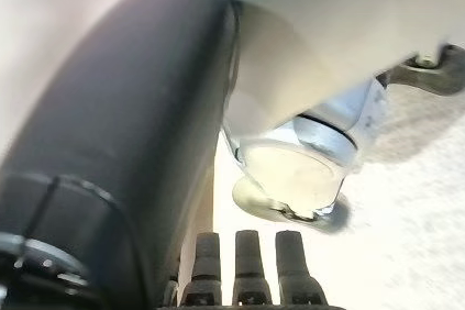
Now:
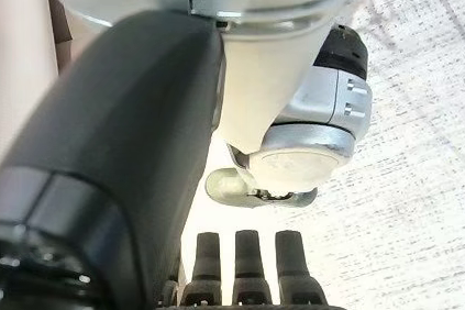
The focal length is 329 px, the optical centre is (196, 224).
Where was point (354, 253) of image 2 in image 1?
[423, 308]
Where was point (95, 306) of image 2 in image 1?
on the gripper
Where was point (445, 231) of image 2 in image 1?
out of view
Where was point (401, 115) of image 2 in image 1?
out of view
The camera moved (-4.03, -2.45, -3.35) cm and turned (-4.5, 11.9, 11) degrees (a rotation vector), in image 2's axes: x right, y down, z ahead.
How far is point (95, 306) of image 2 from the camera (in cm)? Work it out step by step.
In image 1: it moves with the camera, so can't triangulate
Depth ≈ 5.2 cm
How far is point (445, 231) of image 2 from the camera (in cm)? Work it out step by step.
In image 1: out of view, so can't triangulate
Depth ≈ 55.1 cm
